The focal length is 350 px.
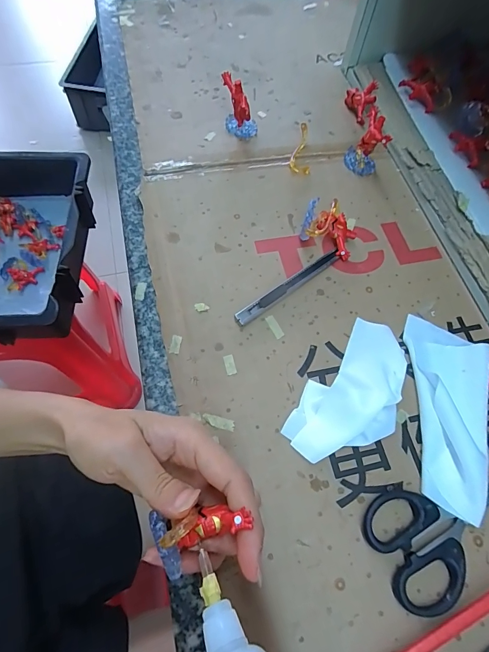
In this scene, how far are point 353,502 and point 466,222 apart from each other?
27.7cm

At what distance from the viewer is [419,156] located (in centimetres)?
37.5

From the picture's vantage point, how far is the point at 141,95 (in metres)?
0.414

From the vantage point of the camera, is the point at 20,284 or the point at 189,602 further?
the point at 20,284

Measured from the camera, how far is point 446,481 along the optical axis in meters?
0.245

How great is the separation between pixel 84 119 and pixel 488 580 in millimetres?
1867

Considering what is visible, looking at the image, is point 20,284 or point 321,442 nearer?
point 321,442

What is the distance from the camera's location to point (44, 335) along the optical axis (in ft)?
1.718

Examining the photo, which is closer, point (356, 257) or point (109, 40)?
point (356, 257)

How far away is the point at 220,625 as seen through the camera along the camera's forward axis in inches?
5.77

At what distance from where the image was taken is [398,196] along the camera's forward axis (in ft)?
1.207

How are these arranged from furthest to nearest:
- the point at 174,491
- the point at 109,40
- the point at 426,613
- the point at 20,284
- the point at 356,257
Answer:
the point at 20,284 > the point at 109,40 > the point at 356,257 > the point at 426,613 > the point at 174,491

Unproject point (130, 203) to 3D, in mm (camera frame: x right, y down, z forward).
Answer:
(-113, -121, 348)

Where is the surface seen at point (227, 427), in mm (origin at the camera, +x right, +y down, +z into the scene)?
(-13, 74, 255)

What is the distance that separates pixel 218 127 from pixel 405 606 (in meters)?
0.447

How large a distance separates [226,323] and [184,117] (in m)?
0.263

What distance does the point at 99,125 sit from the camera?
4.980ft

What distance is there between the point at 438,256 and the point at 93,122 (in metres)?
1.652

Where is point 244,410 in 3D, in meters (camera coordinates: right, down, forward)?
(0.000, 0.063, 0.261)

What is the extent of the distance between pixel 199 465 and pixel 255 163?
1.000 ft

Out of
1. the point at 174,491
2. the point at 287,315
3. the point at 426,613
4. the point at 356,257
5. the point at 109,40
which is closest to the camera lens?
the point at 174,491

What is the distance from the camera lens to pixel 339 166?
0.379 metres

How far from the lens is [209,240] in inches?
12.70
